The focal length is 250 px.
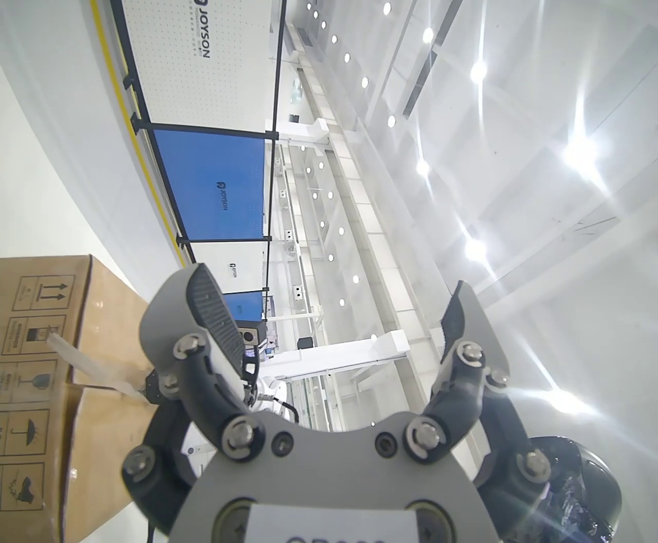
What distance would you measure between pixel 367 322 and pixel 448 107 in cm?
500.2

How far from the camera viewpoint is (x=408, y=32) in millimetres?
4966

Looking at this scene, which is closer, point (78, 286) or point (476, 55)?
point (78, 286)

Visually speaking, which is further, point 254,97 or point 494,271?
point 494,271

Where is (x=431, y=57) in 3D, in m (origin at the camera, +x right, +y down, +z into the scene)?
(1.877, -4.271, 4.653)

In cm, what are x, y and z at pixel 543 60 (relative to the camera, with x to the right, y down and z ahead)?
(294.4, -300.8, 311.2)

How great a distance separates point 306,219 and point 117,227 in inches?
265.40

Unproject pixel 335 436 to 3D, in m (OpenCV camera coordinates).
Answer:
(0.000, 0.042, 0.062)

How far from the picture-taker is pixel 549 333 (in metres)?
3.483

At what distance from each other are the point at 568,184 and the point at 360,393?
6.235 m

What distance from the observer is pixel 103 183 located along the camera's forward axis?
151.3 centimetres

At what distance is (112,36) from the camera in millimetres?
1418

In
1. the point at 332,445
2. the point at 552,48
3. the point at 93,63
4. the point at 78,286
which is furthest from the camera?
the point at 552,48

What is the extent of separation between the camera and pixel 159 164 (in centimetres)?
219.2

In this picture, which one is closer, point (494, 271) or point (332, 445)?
point (332, 445)

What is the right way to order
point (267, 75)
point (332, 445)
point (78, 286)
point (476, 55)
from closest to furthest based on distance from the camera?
point (332, 445), point (78, 286), point (267, 75), point (476, 55)

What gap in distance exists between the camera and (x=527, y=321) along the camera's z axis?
374.1 centimetres

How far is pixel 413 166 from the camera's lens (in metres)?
5.532

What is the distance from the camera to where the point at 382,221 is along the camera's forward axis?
639.8cm

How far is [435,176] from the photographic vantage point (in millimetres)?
5035

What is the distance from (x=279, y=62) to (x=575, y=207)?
3.965 meters

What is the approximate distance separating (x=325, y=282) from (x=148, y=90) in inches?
252.01

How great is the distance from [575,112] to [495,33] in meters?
1.916
